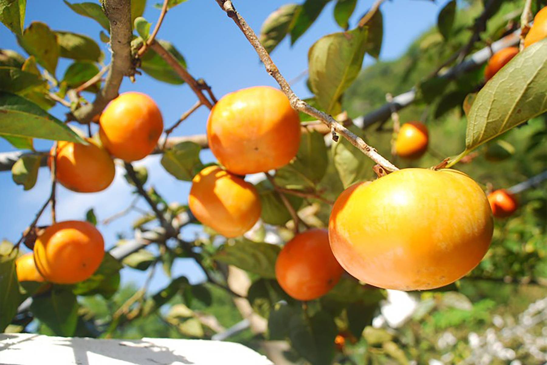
Prompt: Tell me how wide the ripe orange persimmon located at x=411, y=229 is. Round it. Don't use digits.
Response: nine centimetres

Prompt: Tell me how wide the green leaf located at x=335, y=65 is. Round it. Don't use digits.
Response: four centimetres

Prompt: Tell me how far into the scene the green leaf located at x=335, y=65 sits, measured from the camera. Round it. Don't use digits.
Response: forty-eight centimetres

Prompt: please estimate depth for the ripe orange persimmon located at x=411, y=229
Round it. Don't use digits.
Response: thirty-two centimetres

